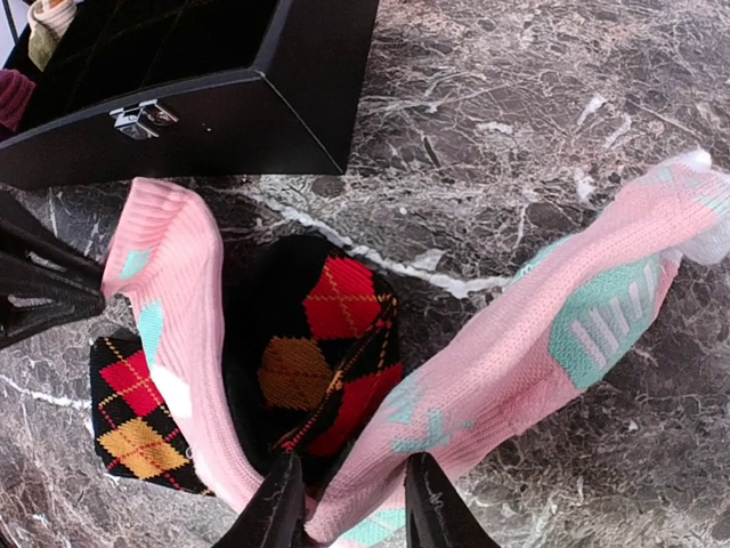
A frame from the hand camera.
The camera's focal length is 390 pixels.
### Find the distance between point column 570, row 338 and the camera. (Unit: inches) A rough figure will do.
Depth: 5 in.

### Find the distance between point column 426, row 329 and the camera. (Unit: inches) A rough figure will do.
Depth: 6 in.

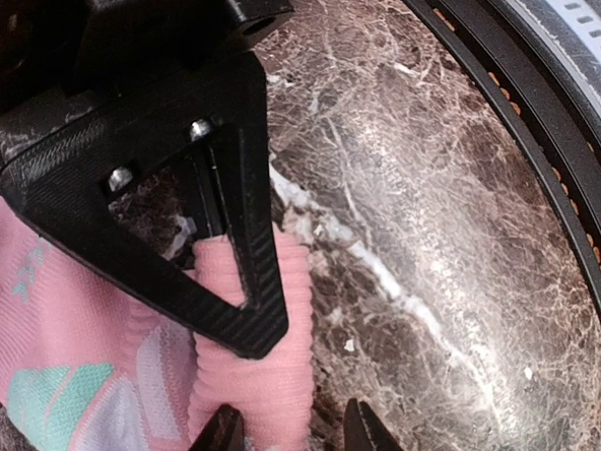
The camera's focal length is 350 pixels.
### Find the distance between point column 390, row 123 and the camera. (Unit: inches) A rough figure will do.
Depth: 5 in.

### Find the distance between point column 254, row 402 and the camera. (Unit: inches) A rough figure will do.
Depth: 3 in.

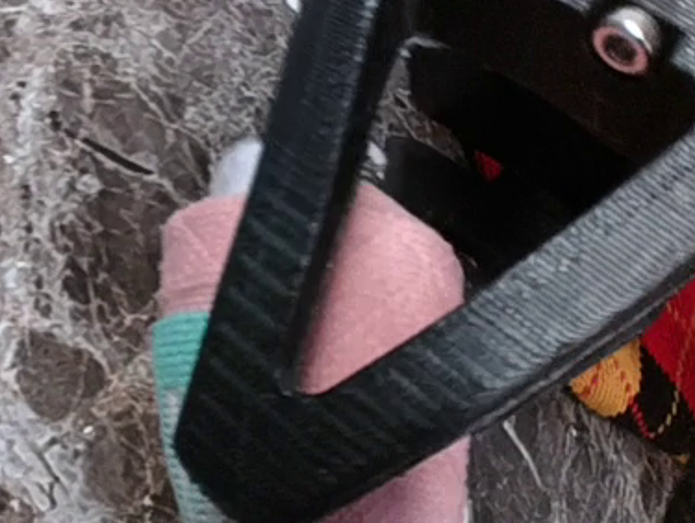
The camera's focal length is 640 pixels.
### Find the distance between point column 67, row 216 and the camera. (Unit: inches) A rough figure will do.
Depth: 5 in.

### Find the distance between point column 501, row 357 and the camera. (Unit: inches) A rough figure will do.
Depth: 2 in.

